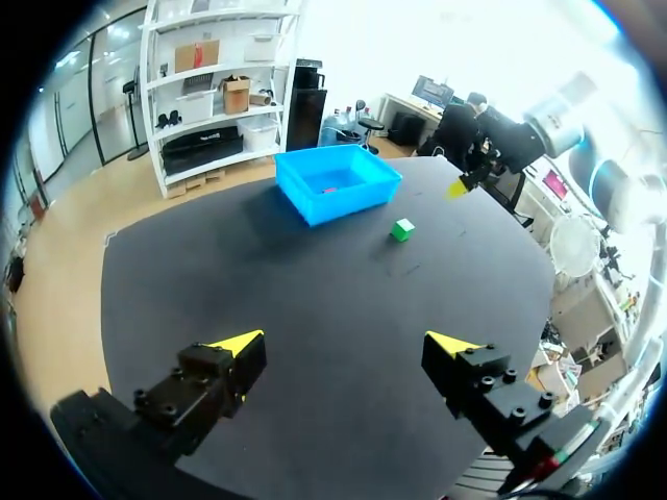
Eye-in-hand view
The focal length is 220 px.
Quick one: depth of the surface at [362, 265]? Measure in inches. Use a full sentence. The surface at [362, 265] appears at a camera distance of 14.2 inches.
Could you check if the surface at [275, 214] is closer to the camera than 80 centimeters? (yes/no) yes
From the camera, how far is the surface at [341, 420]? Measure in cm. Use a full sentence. The distance from the camera to the surface at [341, 420] is 20.6 centimeters.
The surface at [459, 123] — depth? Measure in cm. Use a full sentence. The surface at [459, 123] has a depth from the camera of 147.1 centimeters.
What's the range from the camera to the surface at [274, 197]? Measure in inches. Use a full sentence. The estimated depth of the surface at [274, 197] from the camera is 16.8 inches.
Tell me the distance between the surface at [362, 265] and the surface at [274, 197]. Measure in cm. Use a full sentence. Measured in 3D, the distance from the surface at [362, 265] to the surface at [274, 197] is 23.0 centimeters.
